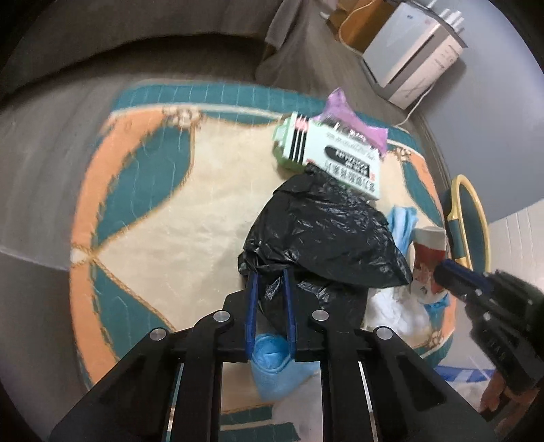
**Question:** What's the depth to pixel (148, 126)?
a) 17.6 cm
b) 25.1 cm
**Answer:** a

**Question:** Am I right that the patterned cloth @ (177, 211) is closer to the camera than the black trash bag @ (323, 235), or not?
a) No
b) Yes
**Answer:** a

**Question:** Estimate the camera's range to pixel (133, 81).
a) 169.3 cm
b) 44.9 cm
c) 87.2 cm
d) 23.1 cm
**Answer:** b

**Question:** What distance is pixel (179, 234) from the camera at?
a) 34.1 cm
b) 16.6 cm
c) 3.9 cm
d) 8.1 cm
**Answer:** b

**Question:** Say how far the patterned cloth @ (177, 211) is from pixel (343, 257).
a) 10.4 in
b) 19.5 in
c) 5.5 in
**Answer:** c

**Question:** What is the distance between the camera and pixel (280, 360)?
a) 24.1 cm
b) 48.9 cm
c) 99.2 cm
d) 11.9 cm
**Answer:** d

